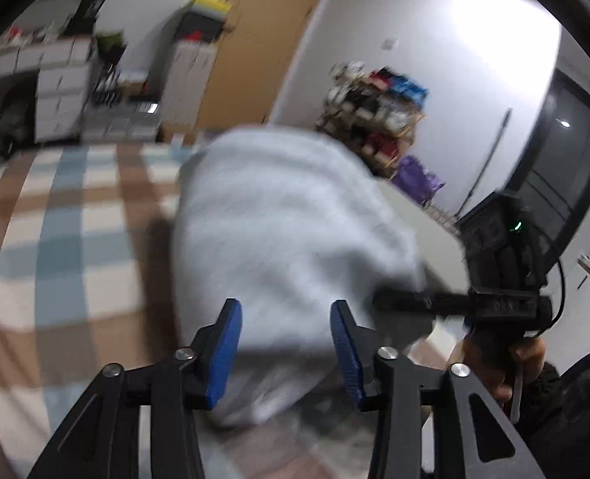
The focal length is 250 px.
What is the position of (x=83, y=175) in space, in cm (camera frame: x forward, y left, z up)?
(30.2, 35.0, 10.9)

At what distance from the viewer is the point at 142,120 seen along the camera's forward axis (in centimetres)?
101.8

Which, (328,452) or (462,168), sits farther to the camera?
(462,168)

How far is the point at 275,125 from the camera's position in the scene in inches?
86.57

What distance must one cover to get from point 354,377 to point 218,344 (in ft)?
0.160

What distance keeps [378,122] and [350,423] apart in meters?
1.419

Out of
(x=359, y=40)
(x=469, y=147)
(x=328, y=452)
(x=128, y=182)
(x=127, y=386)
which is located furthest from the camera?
(x=359, y=40)

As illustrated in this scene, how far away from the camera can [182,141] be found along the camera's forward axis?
128.7cm

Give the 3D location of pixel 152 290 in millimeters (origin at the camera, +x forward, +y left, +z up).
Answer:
(218, 140, -50)

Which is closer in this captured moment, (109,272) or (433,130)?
(109,272)

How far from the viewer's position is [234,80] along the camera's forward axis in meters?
1.723

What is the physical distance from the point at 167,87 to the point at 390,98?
1.267 m

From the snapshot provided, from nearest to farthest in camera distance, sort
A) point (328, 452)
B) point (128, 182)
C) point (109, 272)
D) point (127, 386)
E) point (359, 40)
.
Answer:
point (127, 386)
point (328, 452)
point (109, 272)
point (128, 182)
point (359, 40)

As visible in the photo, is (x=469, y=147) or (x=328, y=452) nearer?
(x=328, y=452)

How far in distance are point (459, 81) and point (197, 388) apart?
5.568 feet

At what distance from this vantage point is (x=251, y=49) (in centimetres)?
159.3

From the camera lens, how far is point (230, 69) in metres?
1.633

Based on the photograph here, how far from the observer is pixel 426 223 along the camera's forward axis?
0.625 metres

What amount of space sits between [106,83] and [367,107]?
1.451 metres

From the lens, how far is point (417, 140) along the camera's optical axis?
130.8 cm

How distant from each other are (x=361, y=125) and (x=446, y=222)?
30.09 inches

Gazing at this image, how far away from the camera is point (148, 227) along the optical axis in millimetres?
282

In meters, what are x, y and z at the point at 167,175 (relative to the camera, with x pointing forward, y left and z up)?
(0.400, 0.226, 0.115)
